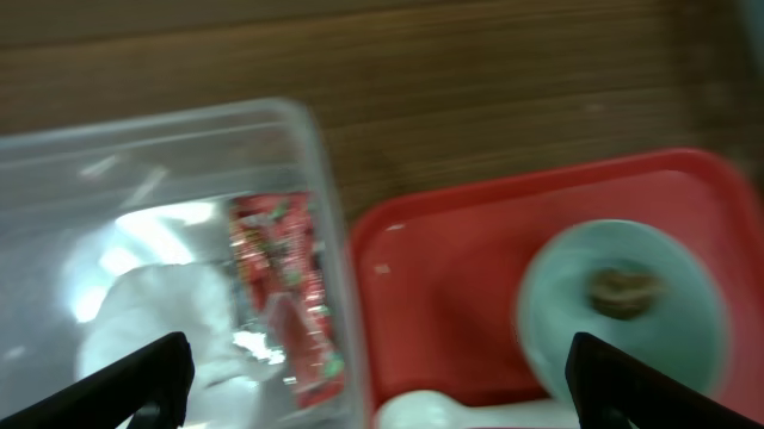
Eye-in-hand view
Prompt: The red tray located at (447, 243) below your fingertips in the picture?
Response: no

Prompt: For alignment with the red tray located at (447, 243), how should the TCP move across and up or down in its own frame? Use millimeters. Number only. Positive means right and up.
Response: (45, -65)

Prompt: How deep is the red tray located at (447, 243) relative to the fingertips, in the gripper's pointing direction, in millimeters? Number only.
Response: 165

